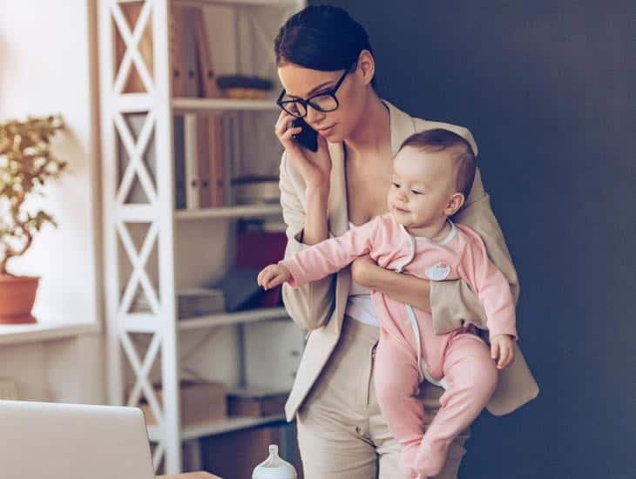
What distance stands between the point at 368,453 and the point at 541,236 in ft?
4.85

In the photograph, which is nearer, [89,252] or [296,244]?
[296,244]

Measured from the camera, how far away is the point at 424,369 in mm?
2320

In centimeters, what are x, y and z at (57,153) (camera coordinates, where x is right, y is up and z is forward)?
(-100, 33, 424)

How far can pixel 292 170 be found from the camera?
246 centimetres

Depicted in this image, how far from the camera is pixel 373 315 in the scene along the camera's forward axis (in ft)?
7.86

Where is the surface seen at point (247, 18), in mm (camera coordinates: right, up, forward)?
(-290, 914, 4574)

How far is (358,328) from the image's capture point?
241cm

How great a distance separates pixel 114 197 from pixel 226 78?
635mm

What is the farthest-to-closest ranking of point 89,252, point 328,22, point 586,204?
1. point 89,252
2. point 586,204
3. point 328,22

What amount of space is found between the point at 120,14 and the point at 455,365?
2304 mm

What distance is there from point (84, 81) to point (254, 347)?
129cm

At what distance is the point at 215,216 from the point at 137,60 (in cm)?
64

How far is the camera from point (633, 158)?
3.34 metres

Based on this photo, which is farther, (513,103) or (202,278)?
(202,278)

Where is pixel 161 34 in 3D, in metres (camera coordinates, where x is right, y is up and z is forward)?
(-0.56, 0.73, 3.93)

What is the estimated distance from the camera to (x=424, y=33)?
13.1 feet

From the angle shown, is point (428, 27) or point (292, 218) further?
point (428, 27)

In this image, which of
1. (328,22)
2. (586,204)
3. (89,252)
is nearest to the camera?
(328,22)

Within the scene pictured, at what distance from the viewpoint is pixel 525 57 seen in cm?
363

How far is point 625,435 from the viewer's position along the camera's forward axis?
346cm

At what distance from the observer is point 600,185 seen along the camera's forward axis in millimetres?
3449

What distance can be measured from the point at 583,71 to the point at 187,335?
1.94m
